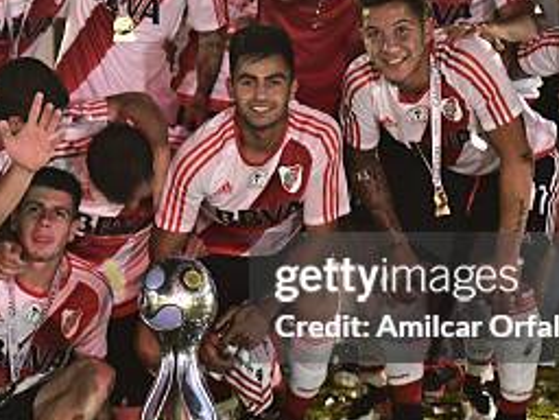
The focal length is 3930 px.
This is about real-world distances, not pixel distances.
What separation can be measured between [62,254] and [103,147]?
0.74m

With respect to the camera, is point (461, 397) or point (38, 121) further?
point (461, 397)

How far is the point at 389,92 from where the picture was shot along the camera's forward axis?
1124cm

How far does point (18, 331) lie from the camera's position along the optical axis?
1078 centimetres

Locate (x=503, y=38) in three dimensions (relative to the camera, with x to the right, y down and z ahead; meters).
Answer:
(0.66, -0.51, 11.60)

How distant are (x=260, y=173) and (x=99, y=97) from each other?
118cm

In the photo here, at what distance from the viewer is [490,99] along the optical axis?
1104cm

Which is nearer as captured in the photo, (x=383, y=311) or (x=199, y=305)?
(x=199, y=305)

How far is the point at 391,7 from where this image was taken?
10989 mm

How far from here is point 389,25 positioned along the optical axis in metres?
11.0

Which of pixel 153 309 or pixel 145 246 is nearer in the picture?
pixel 153 309

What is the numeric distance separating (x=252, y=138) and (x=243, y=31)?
0.30 m

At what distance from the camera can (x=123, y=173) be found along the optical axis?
1154cm

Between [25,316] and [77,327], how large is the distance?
10.1 inches

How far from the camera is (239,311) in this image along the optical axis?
37.3 feet

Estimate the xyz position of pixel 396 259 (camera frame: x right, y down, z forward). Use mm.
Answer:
(340, 143, 11455)

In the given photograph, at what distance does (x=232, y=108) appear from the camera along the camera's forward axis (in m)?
11.4

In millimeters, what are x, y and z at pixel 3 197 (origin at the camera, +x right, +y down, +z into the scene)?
(-732, -32, 10394)

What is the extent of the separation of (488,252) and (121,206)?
1.10 meters

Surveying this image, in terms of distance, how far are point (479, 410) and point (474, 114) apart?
1.13 metres

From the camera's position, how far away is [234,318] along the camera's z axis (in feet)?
37.3
